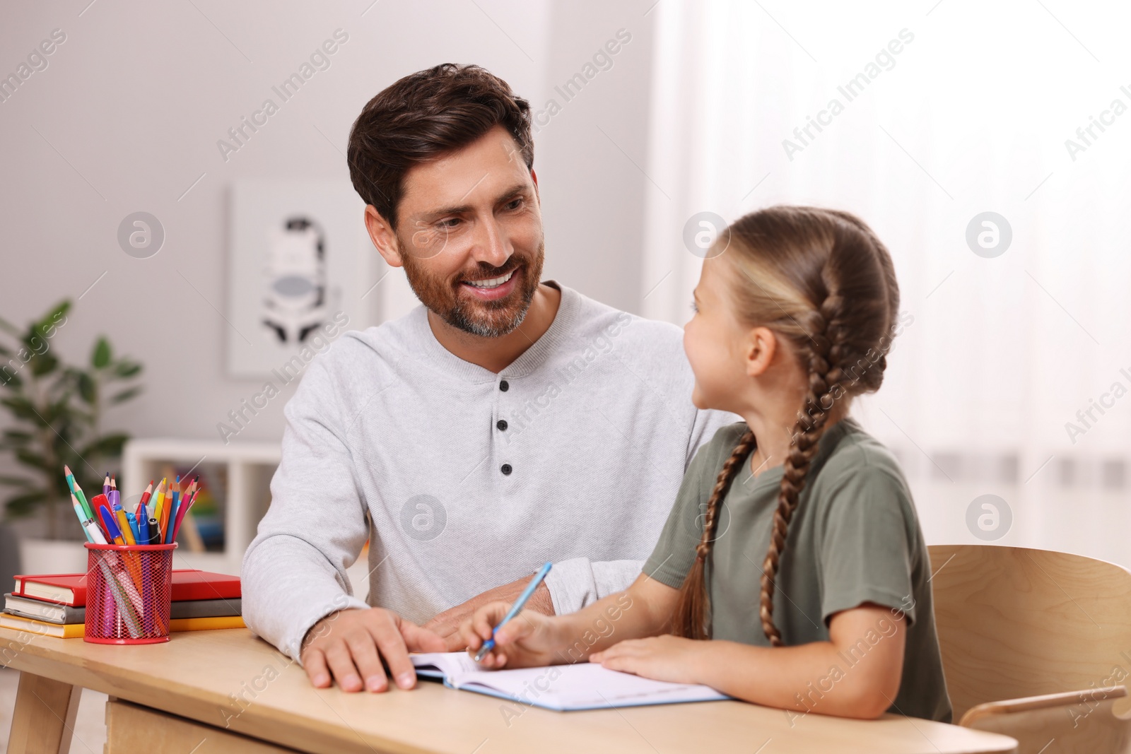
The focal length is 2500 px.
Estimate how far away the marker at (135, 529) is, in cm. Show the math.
Edges: (133, 512), (146, 544)
Real span across the view ≈ 3.6 cm
Span in pixels = √((146 − 133)² + (544 − 512)²) = 35 px
Distance from the camera = focal length × real span ÷ span in pixels = 2500 × 3.6 ÷ 35 = 257.1 cm
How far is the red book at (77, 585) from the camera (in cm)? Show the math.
Edges: (12, 592), (240, 583)
Real span across the view ≈ 24.2 cm
Span in pixels = √((240 − 12)² + (592 − 583)²) = 228 px
Distance from the camera = focal length × real span ÷ span in pixels = 2500 × 24.2 ÷ 228 = 265.4 cm
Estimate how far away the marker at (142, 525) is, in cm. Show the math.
Edges: (140, 502), (145, 544)
Real span across the view ≈ 4.4 cm
Span in pixels = √((145 − 140)² + (544 − 502)²) = 42 px
Distance from the camera = focal length × real span ÷ span in pixels = 2500 × 4.4 ÷ 42 = 261.9 cm
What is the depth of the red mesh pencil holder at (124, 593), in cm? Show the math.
Edges: (130, 545), (130, 644)
Real span across the view ≈ 10.2 cm
Span in pixels = 644 − 545 = 99 px
Distance from the camera = focal length × real span ÷ span in pixels = 2500 × 10.2 ÷ 99 = 257.6 cm
